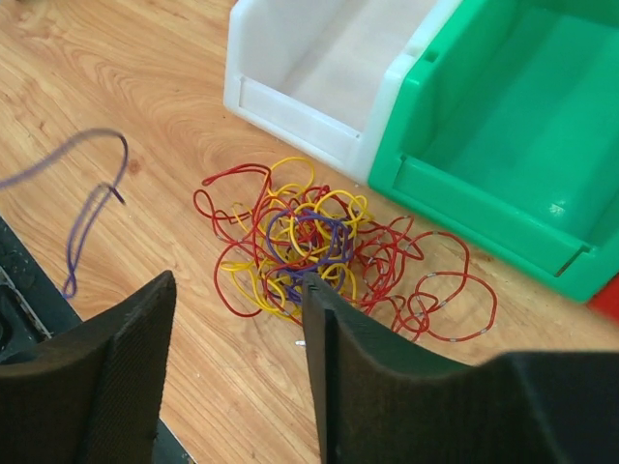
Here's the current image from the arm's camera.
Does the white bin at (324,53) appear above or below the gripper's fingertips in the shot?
Above
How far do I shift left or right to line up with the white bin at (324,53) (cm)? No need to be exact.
Right: 6 centimeters
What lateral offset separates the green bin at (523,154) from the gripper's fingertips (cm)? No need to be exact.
Right: 17 centimeters
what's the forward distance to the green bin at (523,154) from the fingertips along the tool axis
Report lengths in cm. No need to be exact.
~11 centimeters
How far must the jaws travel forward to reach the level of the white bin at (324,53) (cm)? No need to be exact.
~23 centimeters
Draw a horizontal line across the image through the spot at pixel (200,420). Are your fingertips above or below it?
Above
